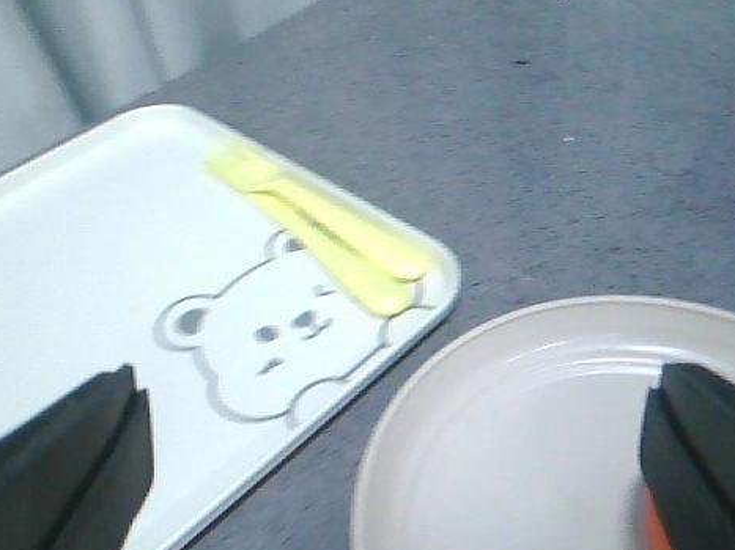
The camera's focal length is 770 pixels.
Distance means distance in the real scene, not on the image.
The distance of pixel (x=499, y=264) from pixel (x=433, y=82) is about 7.1 inches.
The camera's distance to pixel (x=680, y=211) comes out to 15.2 inches.
Comparing how far pixel (x=290, y=245) and pixel (x=433, y=82) are from the camera, the nearer is pixel (x=290, y=245).
The distance from the camera to pixel (x=35, y=473) is 3.1 inches.
Comparing pixel (x=156, y=195) with pixel (x=499, y=264), the object at greater depth is pixel (x=156, y=195).
